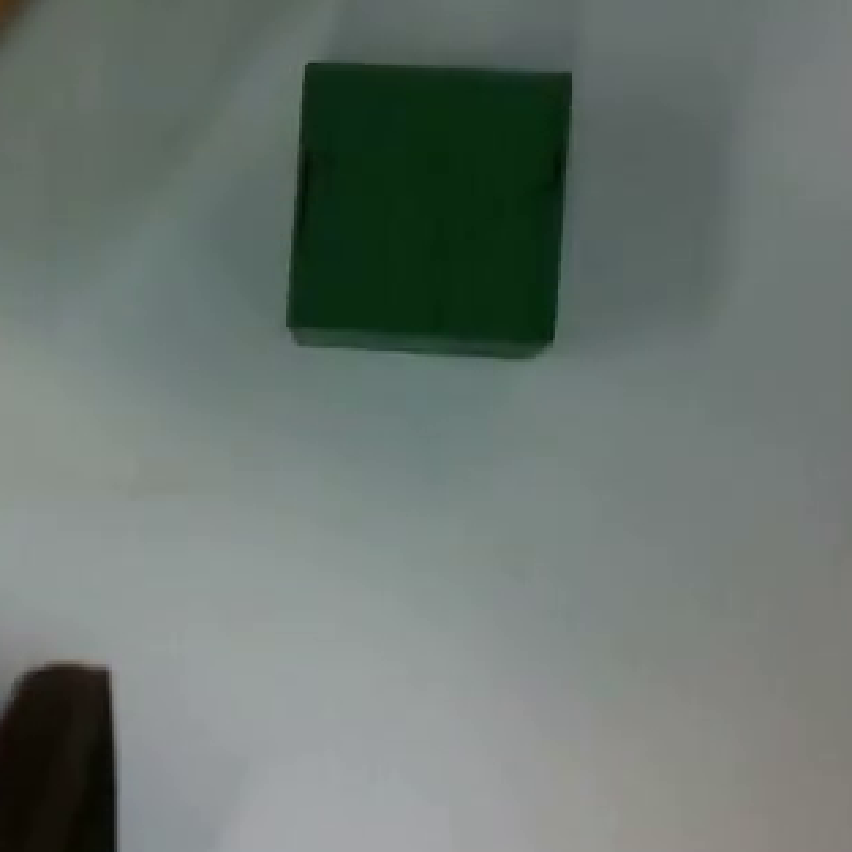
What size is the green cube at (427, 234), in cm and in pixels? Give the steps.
Real span ≈ 5.1 cm
Edges: (420, 348), (438, 69)
Span in pixels = √((438 - 420)² + (348 - 69)²) = 280 px
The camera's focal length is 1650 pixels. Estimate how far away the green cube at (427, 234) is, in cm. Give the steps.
Depth = focal length · real span / span in pixels = 1650 · 5.1 / 280 = 30.1 cm
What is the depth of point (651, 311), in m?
0.338
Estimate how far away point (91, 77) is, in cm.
35.7
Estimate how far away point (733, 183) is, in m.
0.338
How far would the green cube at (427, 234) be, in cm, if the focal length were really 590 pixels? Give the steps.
Depth = focal length · real span / span in pixels = 590 · 5.1 / 280 = 10.7 cm
